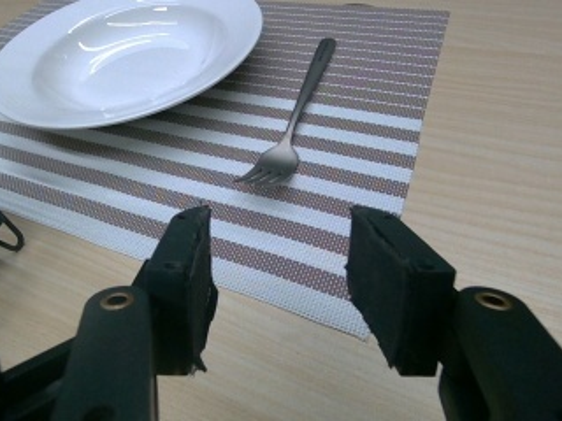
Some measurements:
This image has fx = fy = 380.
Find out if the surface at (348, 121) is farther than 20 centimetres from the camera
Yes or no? Yes
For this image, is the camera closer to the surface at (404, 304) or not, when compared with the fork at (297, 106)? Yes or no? Yes
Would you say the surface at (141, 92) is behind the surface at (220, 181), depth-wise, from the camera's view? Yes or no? Yes
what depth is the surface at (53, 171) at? Depth: 24.4 centimetres.
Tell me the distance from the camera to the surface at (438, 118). The surface at (438, 118) sits about 25.2 centimetres away.
